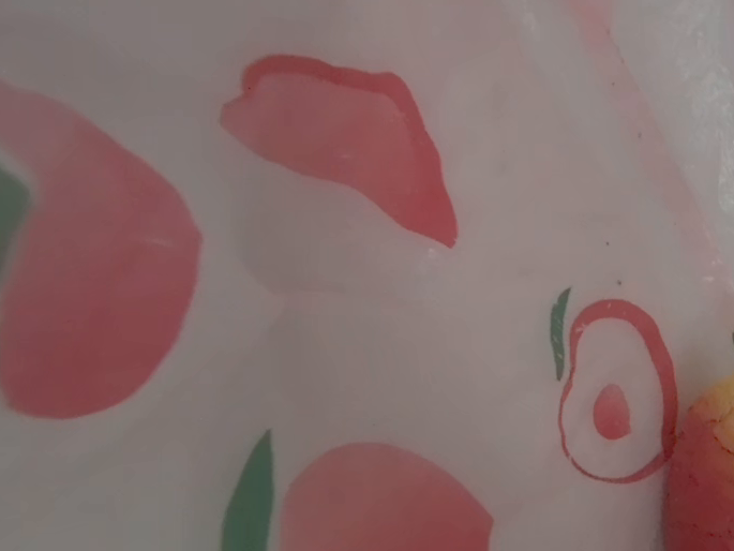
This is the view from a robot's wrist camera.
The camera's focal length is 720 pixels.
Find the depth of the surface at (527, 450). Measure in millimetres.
189 millimetres

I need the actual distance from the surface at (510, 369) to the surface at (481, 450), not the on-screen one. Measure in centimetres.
2.2 centimetres

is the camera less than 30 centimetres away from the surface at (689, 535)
Yes

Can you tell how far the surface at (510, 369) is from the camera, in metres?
0.190 metres

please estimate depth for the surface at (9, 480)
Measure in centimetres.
14.8 centimetres

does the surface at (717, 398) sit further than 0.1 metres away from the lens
Yes

